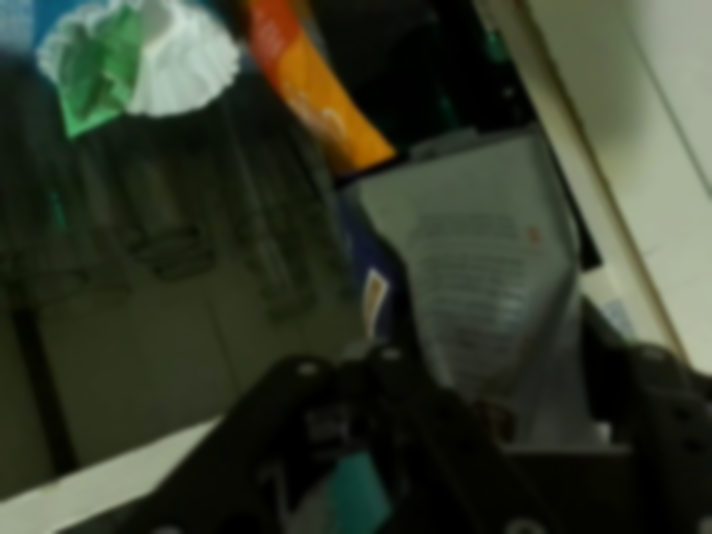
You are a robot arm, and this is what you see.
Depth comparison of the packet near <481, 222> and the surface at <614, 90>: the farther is the surface at <614, 90>.
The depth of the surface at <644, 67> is 281 millimetres.
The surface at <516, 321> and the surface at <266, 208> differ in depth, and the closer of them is the surface at <516, 321>.
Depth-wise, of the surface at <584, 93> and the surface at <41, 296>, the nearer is the surface at <584, 93>.
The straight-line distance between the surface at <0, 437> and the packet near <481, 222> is 490 millimetres.
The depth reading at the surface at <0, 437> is 476 millimetres.
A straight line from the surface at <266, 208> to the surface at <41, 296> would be 209 millimetres long.
